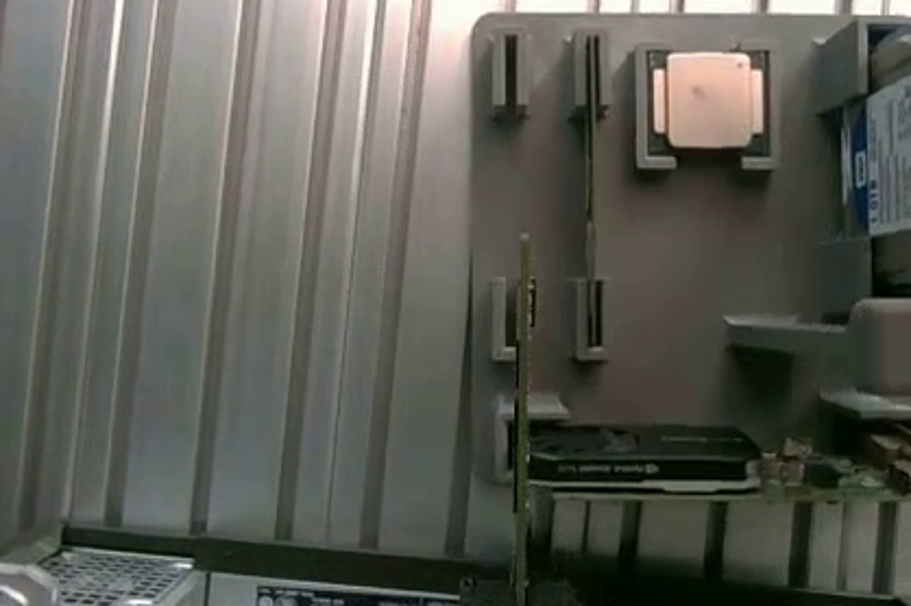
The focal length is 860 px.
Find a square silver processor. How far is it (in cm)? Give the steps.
Position in the image: (707, 97)
Edges: (654, 101), (761, 101)
Apparent size = 761 - 654 = 107 px
Physical size ~ 4.8 cm
Depth = focal length * physical size / apparent size = 860 * 4.8 / 107 = 38.6 cm
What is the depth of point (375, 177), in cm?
39.9
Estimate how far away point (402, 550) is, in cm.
38.9
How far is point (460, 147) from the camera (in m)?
0.40
